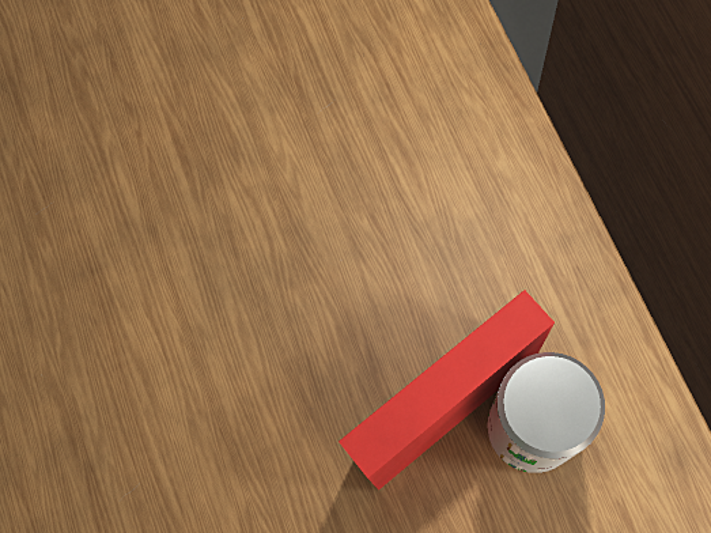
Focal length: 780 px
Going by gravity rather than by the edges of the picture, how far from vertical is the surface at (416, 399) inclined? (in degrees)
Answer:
90 deg.
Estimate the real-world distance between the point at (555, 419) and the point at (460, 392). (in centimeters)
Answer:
6.7 centimeters.
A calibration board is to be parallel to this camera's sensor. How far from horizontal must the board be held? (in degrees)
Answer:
21 deg.
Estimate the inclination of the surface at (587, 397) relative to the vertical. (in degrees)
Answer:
90 deg.
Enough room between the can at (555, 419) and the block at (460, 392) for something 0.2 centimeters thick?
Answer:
Yes.
